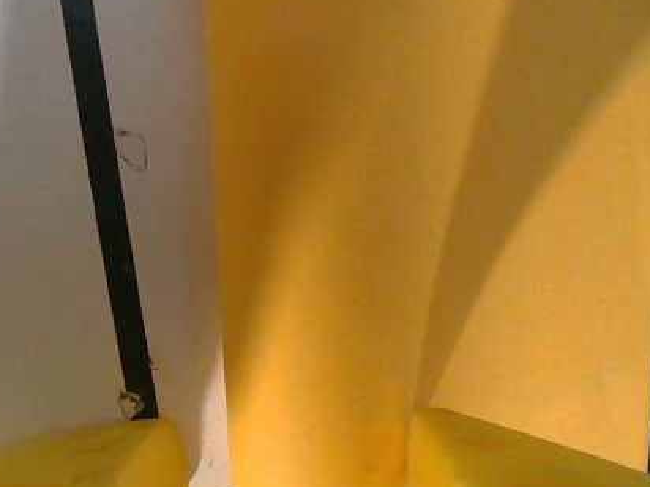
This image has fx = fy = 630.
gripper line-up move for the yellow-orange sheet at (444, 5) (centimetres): 2 to the right and 6 up
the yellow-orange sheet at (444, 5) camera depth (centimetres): 10
